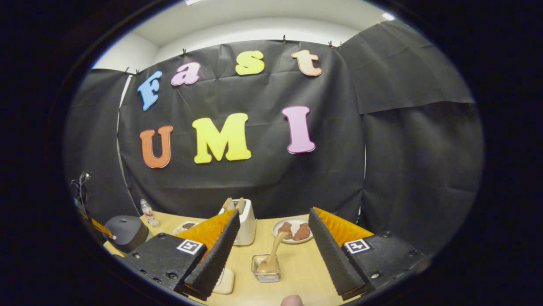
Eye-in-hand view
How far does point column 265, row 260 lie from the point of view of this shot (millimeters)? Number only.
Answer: 297
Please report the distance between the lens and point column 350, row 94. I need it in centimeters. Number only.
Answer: 80.0
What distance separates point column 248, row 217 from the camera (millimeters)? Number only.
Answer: 512
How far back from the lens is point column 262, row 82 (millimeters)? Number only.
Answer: 822
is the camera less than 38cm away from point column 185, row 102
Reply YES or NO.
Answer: NO
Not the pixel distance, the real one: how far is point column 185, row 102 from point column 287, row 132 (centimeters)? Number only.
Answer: 72.2
